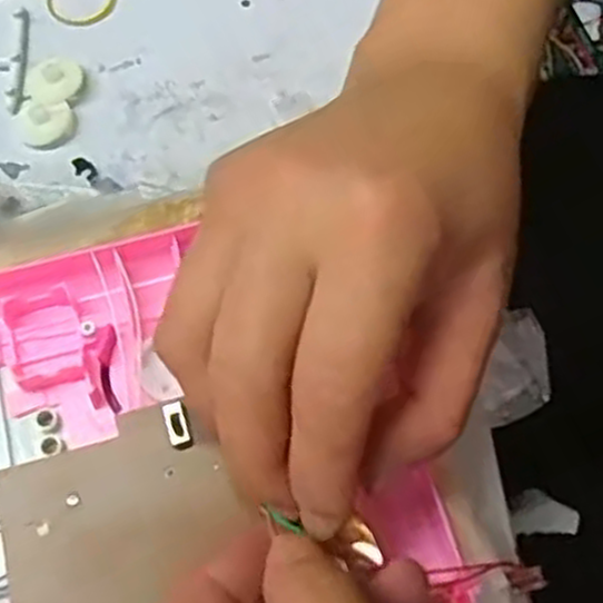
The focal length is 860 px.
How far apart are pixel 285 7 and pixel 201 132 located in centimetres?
7.3

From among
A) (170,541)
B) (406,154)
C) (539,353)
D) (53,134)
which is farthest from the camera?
(53,134)

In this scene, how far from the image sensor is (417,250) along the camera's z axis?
19.5 cm

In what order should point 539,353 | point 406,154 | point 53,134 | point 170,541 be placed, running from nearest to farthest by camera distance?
point 406,154
point 170,541
point 539,353
point 53,134

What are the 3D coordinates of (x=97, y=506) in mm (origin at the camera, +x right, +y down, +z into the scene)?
(-59, 59, 252)

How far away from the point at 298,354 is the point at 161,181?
0.491ft

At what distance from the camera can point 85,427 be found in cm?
26.8

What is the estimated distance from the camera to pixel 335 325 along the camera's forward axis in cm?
19.7

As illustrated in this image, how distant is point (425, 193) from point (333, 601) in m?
0.092

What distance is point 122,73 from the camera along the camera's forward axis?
0.350 m

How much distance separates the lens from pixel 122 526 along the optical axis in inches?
9.89

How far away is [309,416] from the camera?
20.5cm

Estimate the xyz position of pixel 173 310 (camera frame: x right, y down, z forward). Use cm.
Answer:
(-3.3, 0.2, 22.2)

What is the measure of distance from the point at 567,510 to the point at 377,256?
231mm

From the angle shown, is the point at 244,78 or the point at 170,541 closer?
the point at 170,541

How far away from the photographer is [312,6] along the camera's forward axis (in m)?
0.367

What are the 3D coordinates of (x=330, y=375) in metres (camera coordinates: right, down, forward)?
(0.007, 0.017, 0.200)

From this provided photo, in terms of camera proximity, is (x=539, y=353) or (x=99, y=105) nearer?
(x=539, y=353)

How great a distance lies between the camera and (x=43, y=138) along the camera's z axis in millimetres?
332

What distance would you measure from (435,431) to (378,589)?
4.1 centimetres

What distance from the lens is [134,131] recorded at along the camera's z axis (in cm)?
34.0

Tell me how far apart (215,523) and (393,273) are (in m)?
0.101

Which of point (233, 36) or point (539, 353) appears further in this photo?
point (233, 36)
